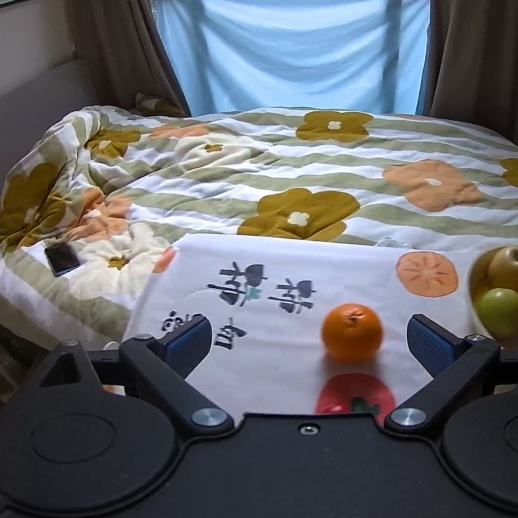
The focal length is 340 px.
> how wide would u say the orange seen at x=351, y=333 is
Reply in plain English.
I'd estimate 5.9 cm.
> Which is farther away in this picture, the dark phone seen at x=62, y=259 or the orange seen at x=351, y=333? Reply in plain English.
The dark phone is deeper.
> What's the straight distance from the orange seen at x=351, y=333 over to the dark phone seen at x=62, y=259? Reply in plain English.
Close to 79.6 cm.
